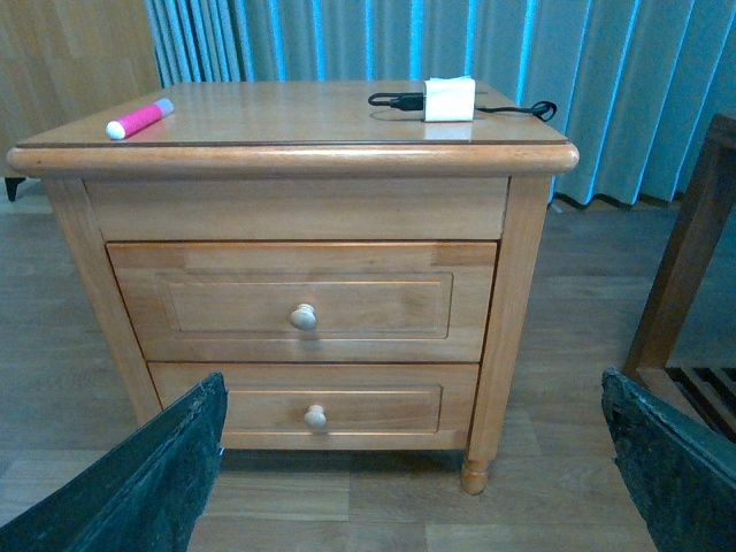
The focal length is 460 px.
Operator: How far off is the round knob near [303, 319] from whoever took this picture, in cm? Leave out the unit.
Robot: 45.1
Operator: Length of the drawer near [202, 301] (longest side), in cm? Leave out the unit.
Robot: 37.0
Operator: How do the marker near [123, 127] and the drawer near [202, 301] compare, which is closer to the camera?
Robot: marker
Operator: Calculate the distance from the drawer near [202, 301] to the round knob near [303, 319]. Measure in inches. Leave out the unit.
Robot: 4.2
